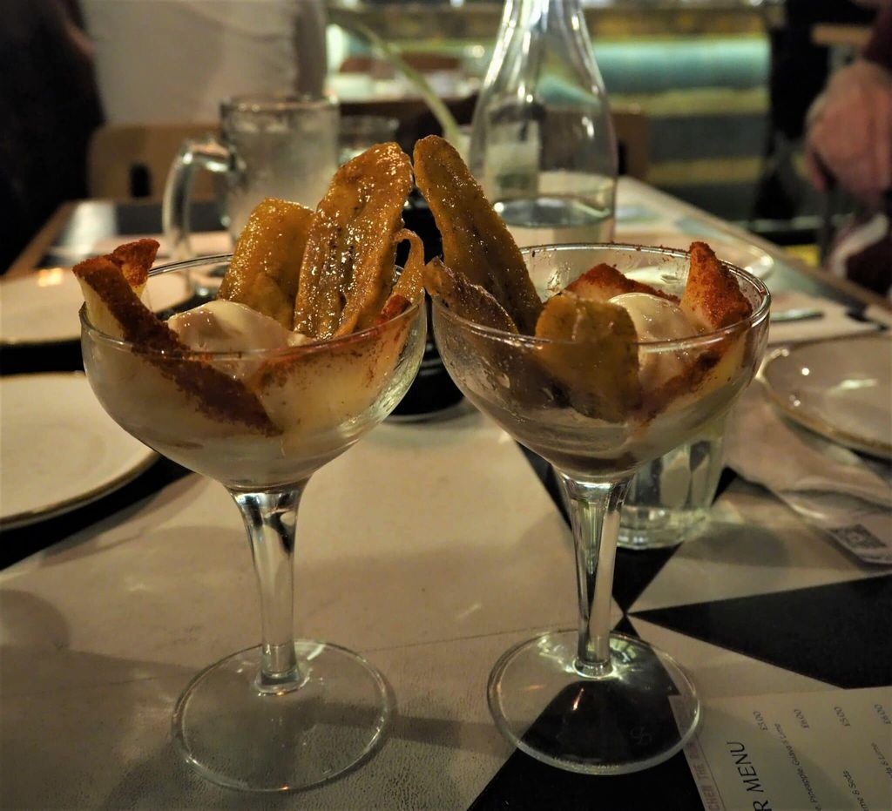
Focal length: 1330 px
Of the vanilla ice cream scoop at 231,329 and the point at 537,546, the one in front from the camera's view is the vanilla ice cream scoop at 231,329.
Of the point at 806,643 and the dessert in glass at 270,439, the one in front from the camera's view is the dessert in glass at 270,439.
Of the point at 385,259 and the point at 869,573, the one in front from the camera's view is the point at 385,259.
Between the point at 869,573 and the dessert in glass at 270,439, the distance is 8.6 inches.
